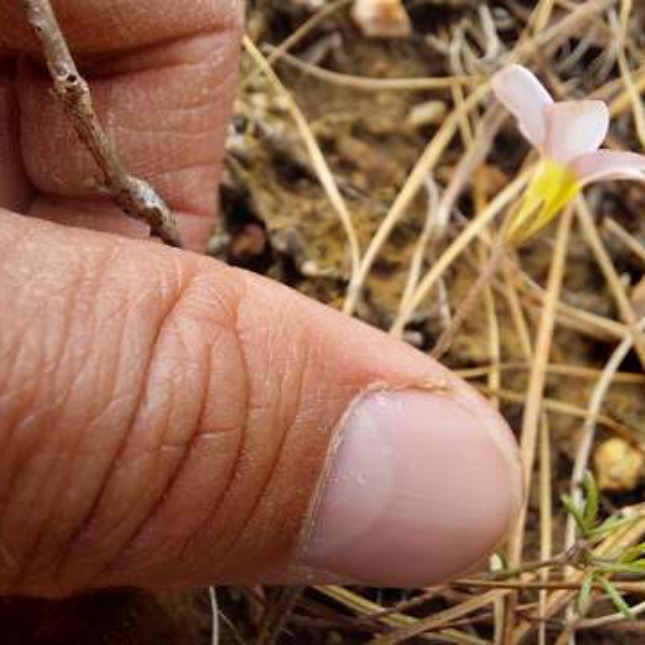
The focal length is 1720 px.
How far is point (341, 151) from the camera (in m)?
0.185
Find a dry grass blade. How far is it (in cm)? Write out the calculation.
Location: (314, 156)
Endpoints: (246, 36), (355, 278)
Span in pixels = sqrt((355 - 246)**2 + (278 - 36)**2) = 265 px
Actual span ~ 2.8 cm
Distance = focal length * actual span / span in pixels = 1720 * 2.8 / 265 = 18.2 cm
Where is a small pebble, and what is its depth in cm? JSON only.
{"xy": [619, 466], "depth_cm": 16.4}
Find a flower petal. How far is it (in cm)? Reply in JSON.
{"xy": [620, 165], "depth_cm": 13.6}
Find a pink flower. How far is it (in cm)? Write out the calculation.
Location: (565, 147)
Endpoints: (493, 77), (606, 180)
Span in pixels = sqrt((606 - 493)**2 + (180 - 77)**2) = 153 px
Actual span ~ 1.2 cm
Distance = focal length * actual span / span in pixels = 1720 * 1.2 / 153 = 13.5 cm
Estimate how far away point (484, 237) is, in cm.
18.1
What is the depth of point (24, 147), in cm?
15.5
